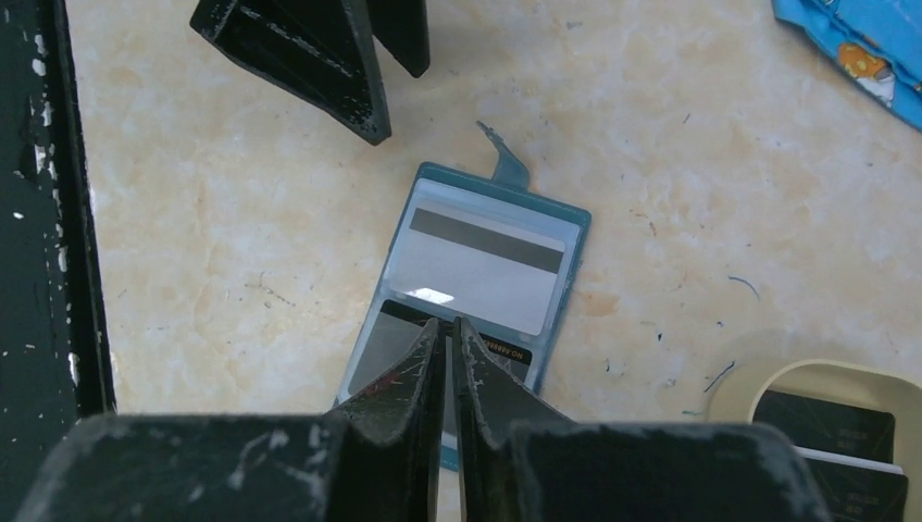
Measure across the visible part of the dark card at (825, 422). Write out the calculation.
True span ≈ 2.5 cm
Edges: (821, 449), (830, 401)
Apparent span = √((830 − 821)² + (449 − 401)²) = 49 px
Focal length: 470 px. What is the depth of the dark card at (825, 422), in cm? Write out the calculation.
Distance = focal length × true span ÷ apparent span = 470 × 2.5 ÷ 49 = 24.0 cm
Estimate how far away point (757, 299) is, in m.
0.266
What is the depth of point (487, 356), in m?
0.111
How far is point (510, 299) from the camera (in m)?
0.255
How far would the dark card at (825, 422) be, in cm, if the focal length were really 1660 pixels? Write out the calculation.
Distance = focal length × true span ÷ apparent span = 1660 × 2.5 ÷ 49 = 84.7 cm
